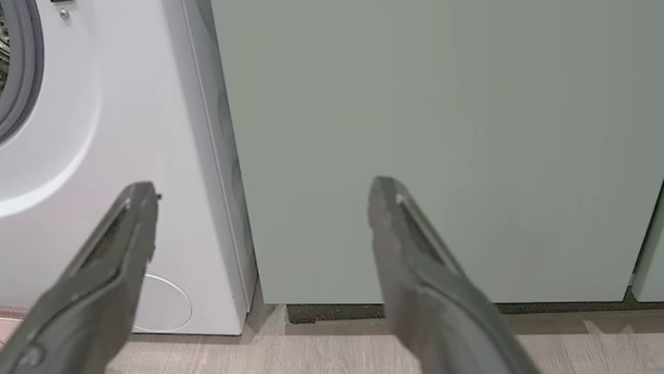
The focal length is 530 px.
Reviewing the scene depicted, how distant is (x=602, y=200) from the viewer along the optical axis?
58.8cm

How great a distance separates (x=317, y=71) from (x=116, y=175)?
9.67 inches

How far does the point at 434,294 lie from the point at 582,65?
1.535 ft

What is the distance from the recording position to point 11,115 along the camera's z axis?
20.33 inches

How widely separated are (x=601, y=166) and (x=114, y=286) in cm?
56.1

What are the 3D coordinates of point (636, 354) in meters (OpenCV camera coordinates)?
(0.368, 0.200, 0.727)

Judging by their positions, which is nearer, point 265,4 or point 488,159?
point 265,4

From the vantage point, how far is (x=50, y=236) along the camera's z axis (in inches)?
23.80

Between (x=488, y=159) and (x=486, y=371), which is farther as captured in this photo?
(x=488, y=159)

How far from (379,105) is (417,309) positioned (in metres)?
0.43

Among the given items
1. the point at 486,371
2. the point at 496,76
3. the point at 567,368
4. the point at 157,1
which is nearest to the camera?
the point at 486,371

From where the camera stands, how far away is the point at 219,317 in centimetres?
69.8

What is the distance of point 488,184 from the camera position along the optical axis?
570 mm

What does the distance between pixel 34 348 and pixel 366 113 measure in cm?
45.6

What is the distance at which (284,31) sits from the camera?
17.99 inches

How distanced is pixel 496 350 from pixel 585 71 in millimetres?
477

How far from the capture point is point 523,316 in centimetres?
77.8

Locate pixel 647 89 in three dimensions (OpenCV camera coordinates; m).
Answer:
(0.284, -0.090, 0.508)

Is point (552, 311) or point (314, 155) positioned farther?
point (552, 311)

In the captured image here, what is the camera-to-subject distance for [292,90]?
49.4 centimetres

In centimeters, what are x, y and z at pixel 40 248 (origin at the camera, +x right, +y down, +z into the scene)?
(-35.3, 7.7, 61.7)

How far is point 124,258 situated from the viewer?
0.09 metres

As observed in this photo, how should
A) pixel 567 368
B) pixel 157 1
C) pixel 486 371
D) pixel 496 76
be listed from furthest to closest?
pixel 567 368 > pixel 496 76 > pixel 157 1 > pixel 486 371
